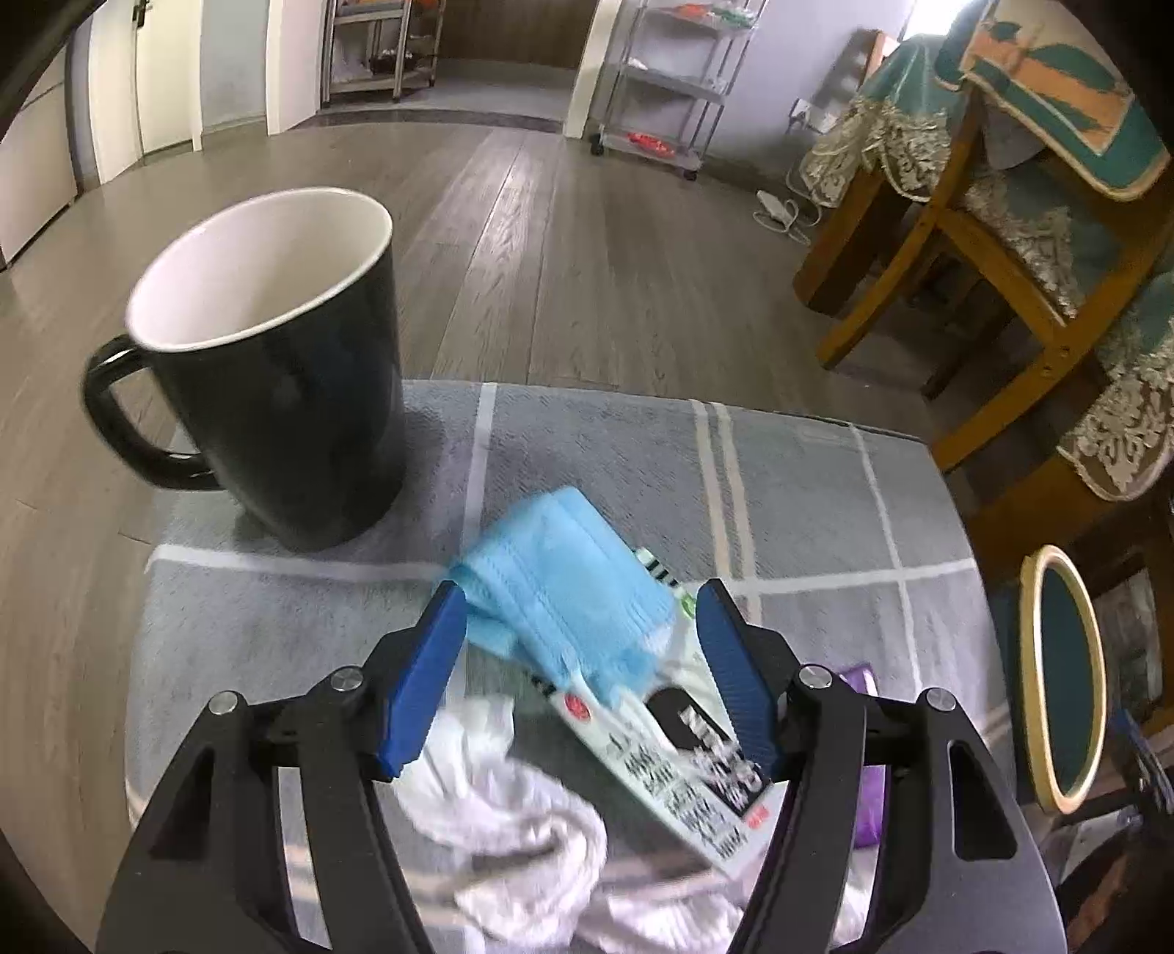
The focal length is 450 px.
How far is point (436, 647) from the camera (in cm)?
9.2
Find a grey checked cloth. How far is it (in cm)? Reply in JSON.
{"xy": [829, 528], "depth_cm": 22.6}
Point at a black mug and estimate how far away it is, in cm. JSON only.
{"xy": [315, 326], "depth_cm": 8.5}
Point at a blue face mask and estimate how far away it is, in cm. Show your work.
Location: (560, 601)
Endpoints: (512, 660), (630, 551)
Apparent size = sqrt((630 - 512)^2 + (660 - 551)^2) = 161 px
Physical size ≈ 5.5 cm
Distance from the camera = focal length * physical size / apparent size = 450 * 5.5 / 161 = 15.4 cm
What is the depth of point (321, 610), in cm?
14.7
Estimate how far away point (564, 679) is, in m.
0.137
